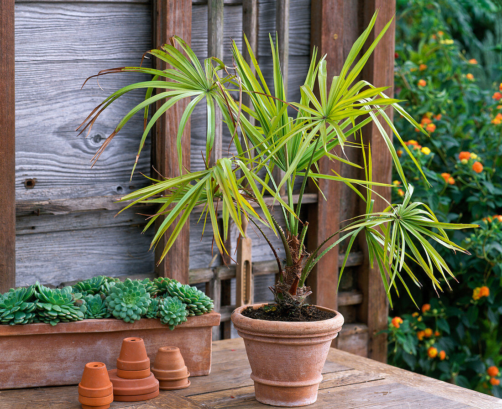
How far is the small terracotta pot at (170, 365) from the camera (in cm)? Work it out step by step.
Opposite edges: (170, 346), (170, 389)
True size ≈ 9.6 cm
Size in the image = 389 - 346 = 43 px
Focal length ≈ 1530 px
Depth = focal length × true size / size in the image = 1530 × 9.6 / 43 = 341.6 cm
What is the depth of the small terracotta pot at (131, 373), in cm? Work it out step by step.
Opposite edges: (116, 374), (150, 373)
True size ≈ 7.5 cm
Size in the image = √((150 - 116)² + (374 - 373)²) = 34 px
Depth = focal length × true size / size in the image = 1530 × 7.5 / 34 = 337.5 cm
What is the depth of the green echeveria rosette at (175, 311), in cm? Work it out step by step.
Opposite edges: (172, 296), (172, 330)
True size ≈ 7.5 cm
Size in the image = 330 - 296 = 34 px
Depth = focal length × true size / size in the image = 1530 × 7.5 / 34 = 337.5 cm
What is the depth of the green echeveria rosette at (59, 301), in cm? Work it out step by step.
Opposite edges: (36, 312), (83, 312)
True size ≈ 10.5 cm
Size in the image = 83 - 36 = 47 px
Depth = focal length × true size / size in the image = 1530 × 10.5 / 47 = 341.8 cm
